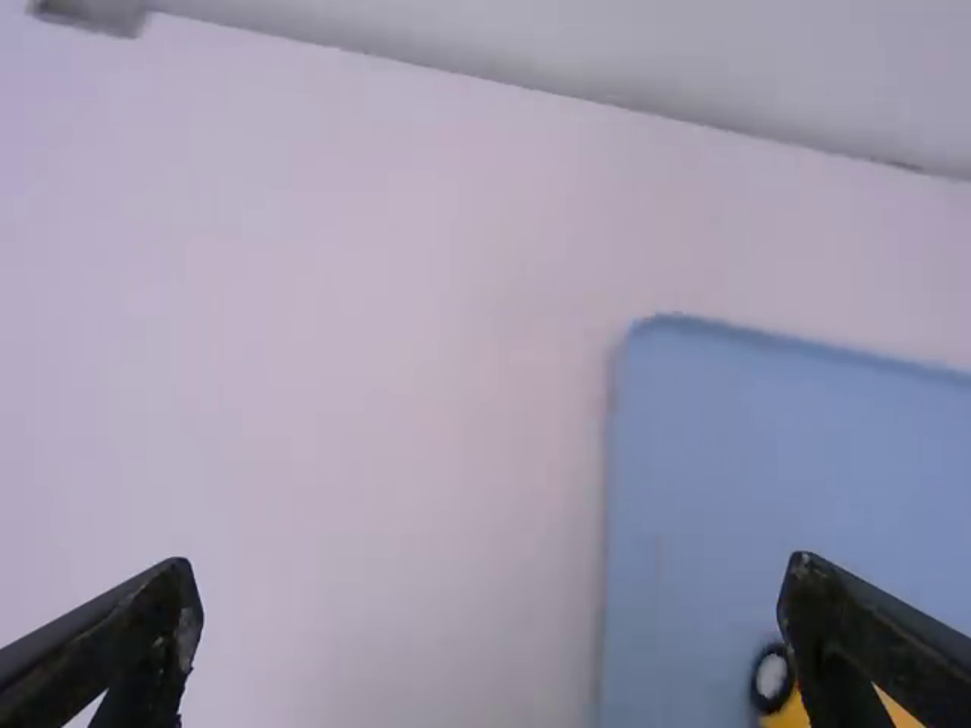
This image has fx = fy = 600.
Please find the distance between the black wheel and the gripper's fingertips. Give it in metres.
Answer:
0.206
